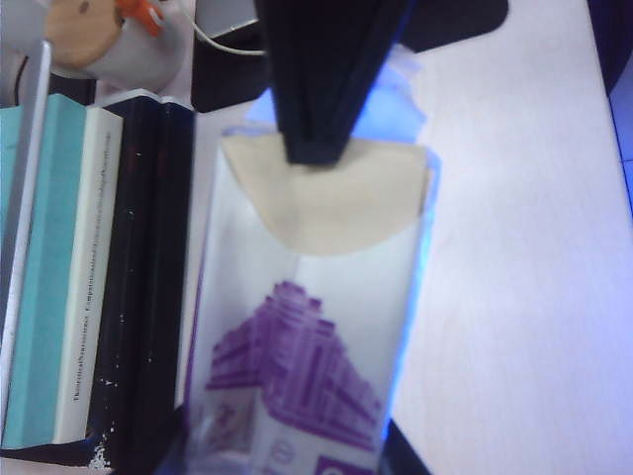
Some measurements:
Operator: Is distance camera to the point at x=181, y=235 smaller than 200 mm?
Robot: no
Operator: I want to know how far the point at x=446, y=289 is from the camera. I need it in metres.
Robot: 0.288 m
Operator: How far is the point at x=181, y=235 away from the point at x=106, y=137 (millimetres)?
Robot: 97 mm
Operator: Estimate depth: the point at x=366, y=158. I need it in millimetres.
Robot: 81 mm
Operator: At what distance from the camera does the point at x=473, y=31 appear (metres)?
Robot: 0.316 m
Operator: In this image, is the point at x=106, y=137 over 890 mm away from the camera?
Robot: no
